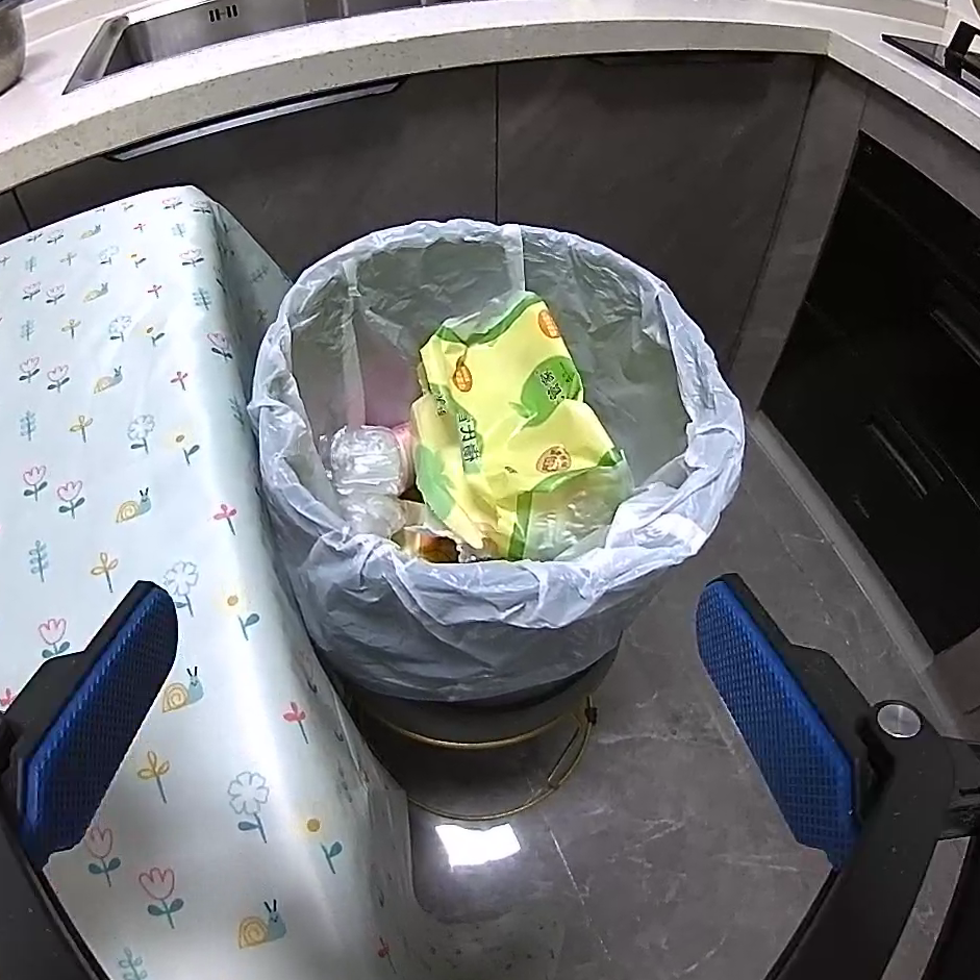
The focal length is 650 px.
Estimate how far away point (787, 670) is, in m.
0.080
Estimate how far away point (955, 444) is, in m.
0.705
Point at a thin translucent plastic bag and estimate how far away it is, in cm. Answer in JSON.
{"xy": [706, 428], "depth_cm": 30.0}
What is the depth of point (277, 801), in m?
0.197
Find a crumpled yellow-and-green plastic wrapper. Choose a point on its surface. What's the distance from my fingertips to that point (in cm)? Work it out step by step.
Where the fingertips would meet: pixel (443, 588), depth: about 12.9 cm
Crumpled yellow-and-green plastic wrapper: pixel (519, 428), depth: about 38.1 cm
Forward = object depth - fingertip depth = 38.1 - 12.9 = 25.2 cm
Right of the fingertips: about 4.7 cm
Down from the fingertips: about -2.5 cm
Total distance = sqrt(forward^2 + right^2 + down^2) = sqrt(25.2^2 + 4.7^2 + (-2.5)^2) = 25.8 cm
